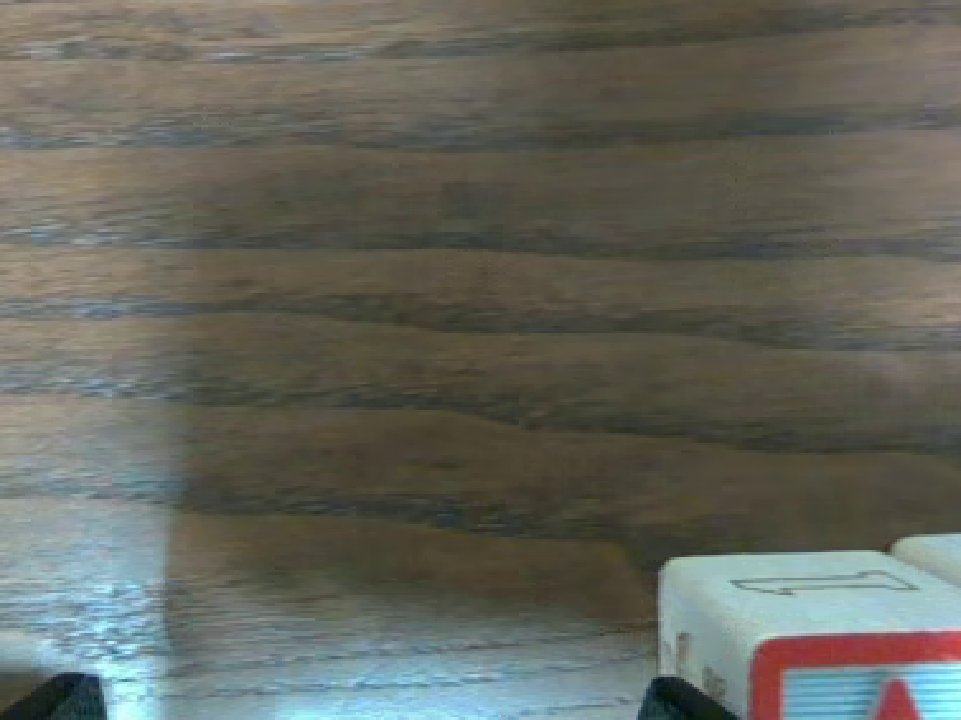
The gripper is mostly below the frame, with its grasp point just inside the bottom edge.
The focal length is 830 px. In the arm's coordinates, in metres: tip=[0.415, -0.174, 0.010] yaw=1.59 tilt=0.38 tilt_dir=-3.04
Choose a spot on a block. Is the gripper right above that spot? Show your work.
Block: at (883, 670)
Where the gripper would land: (358, 662)
Offset right in the picture: about 0.052 m
Offset up in the picture: about 0.011 m
Picture right, in the arm's axes = (cos(yaw), sin(yaw)) = (cos(1.59), sin(1.59)) = (-0.019, 1.000)
Picture up, in the arm's axes = (-sin(yaw), cos(yaw)) = (-1.000, -0.019)
Move = offset right * picture right + offset up * picture up = 0.052 * (-0.019, 1.000) + 0.011 * (-1.000, -0.019) = (-0.012, 0.052) m
Goal = tip + move = (0.415, -0.174) + (-0.012, 0.052) = (0.403, -0.122) m
Distance to move = sqrt((-0.012)^2 + 0.052^2) = 0.053 m
Lined up (within 0.02 m)? 0.053 >= 0.02, so no
